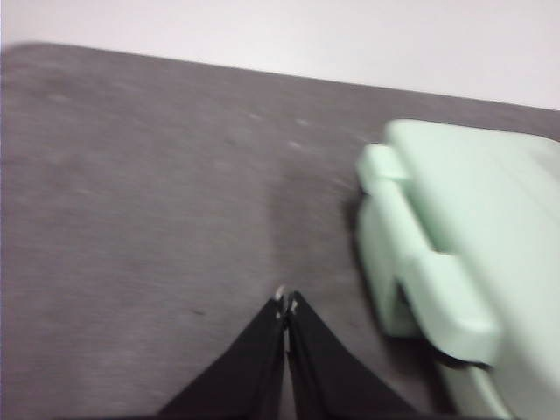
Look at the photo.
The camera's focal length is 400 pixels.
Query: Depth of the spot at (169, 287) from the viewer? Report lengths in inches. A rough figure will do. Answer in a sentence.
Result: In camera coordinates, the spot at (169, 287) has a depth of 11 in.
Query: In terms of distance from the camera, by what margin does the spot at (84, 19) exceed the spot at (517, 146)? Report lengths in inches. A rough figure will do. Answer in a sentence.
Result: Taking the spot at (517, 146) as the reference, the spot at (84, 19) is farther away by 11 in.
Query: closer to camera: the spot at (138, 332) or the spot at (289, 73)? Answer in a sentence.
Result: In the depth comparison of the spot at (138, 332) and the spot at (289, 73), the closer one is the spot at (138, 332).
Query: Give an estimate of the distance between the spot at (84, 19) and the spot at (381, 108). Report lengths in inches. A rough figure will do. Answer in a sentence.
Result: The direct distance between the spot at (84, 19) and the spot at (381, 108) works out to 19 in.
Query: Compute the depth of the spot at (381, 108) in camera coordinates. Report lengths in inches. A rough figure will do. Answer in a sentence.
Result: In this image, the depth of the spot at (381, 108) is roughly 24 in.
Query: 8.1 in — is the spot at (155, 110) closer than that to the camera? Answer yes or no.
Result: No.
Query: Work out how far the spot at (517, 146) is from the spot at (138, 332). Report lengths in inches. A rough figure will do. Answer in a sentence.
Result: The segment joining the spot at (517, 146) and the spot at (138, 332) has a length of 12 in.
